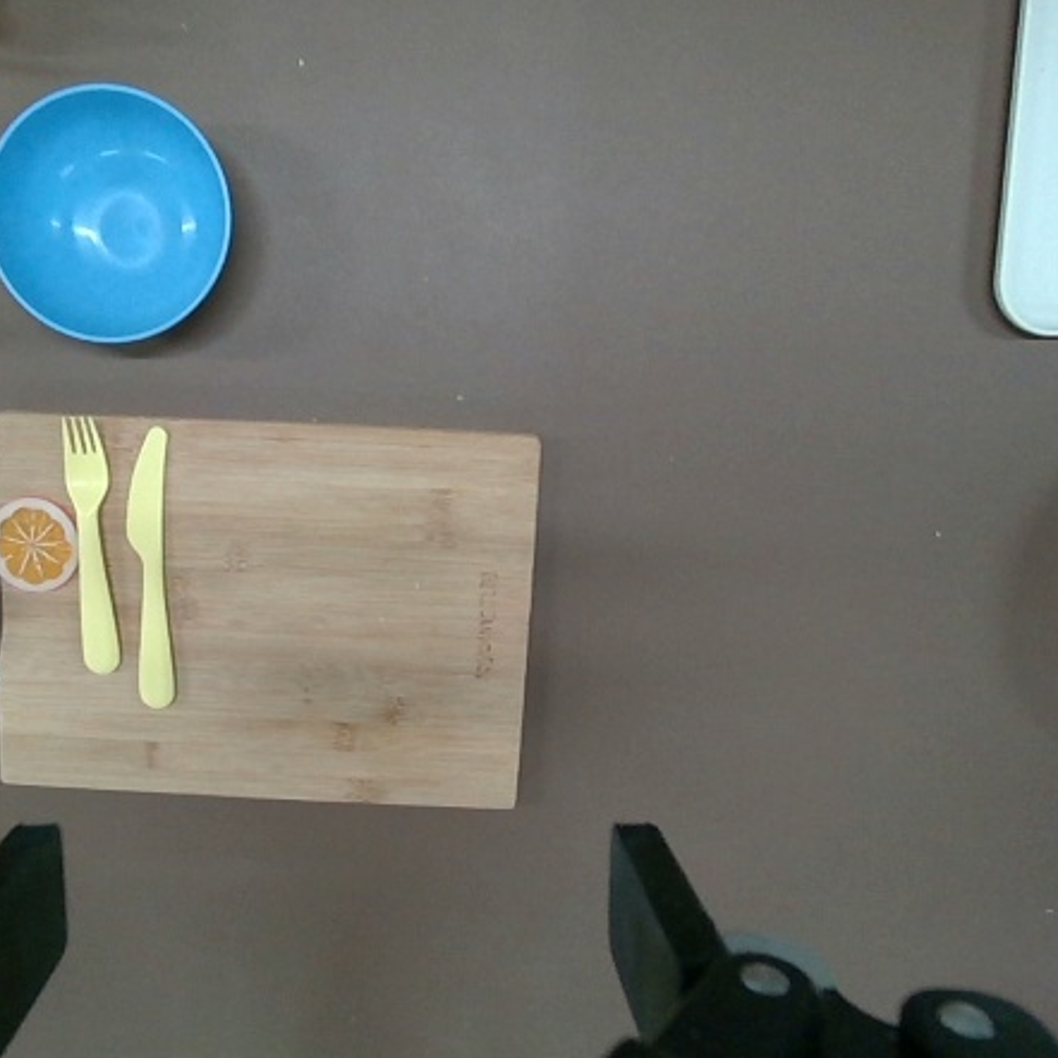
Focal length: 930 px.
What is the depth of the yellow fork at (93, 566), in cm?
56.8
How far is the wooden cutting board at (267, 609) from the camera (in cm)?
57.1
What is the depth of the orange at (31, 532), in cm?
57.2
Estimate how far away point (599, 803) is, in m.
0.598
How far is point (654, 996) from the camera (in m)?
0.121
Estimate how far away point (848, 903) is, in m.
0.607
